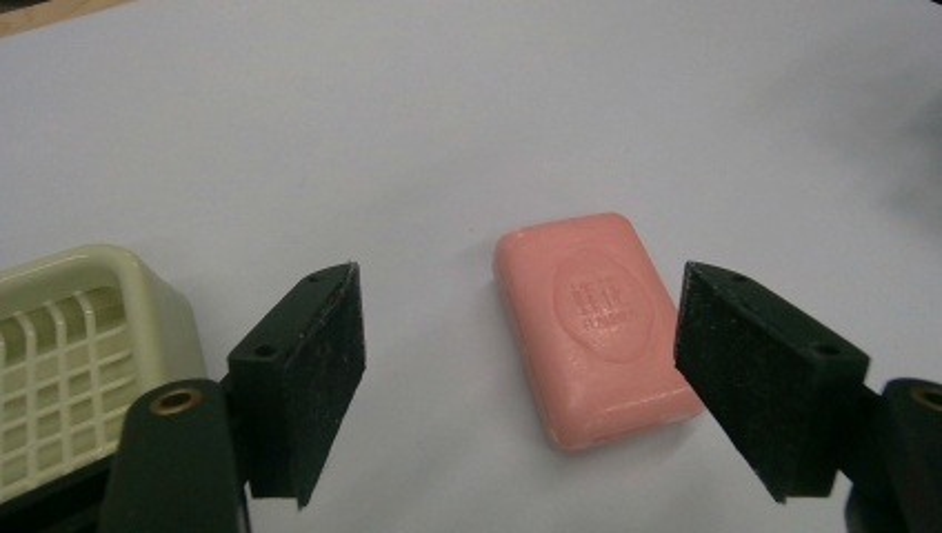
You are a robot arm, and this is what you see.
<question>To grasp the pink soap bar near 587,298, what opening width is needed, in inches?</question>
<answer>about 2.1 in</answer>
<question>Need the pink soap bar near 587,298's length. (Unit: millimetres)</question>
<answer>about 75 mm</answer>
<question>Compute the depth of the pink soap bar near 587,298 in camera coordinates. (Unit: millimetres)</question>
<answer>about 159 mm</answer>
